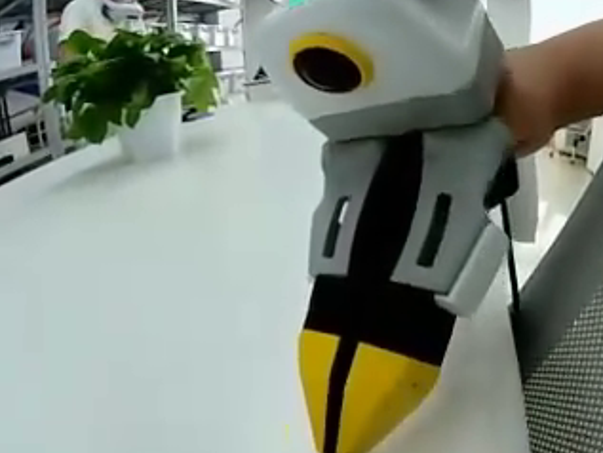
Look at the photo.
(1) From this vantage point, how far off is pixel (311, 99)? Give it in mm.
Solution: 135 mm, roughly.
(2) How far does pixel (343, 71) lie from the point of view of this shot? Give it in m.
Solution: Estimated at 0.118 m.
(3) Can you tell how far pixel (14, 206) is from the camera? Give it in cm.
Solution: I'd say 65.0 cm.
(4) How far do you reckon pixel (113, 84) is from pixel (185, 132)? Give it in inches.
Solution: Around 17.6 in, point to point.
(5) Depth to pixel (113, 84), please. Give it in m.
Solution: Around 0.681 m.
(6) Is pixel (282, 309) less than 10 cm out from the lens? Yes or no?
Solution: no
